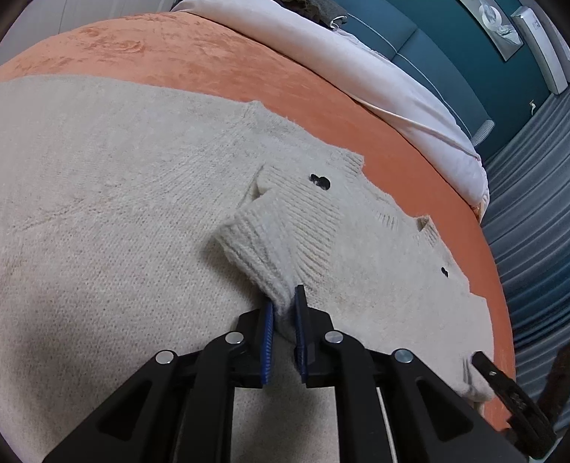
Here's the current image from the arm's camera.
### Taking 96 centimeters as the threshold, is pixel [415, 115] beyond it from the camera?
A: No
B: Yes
A

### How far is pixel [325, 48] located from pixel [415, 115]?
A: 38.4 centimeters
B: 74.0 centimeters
A

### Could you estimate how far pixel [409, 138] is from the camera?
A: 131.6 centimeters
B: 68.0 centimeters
B

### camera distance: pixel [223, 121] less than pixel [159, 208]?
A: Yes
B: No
B

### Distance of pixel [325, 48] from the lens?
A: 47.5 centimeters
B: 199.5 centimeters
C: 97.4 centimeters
A

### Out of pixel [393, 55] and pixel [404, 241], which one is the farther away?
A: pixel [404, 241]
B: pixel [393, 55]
B

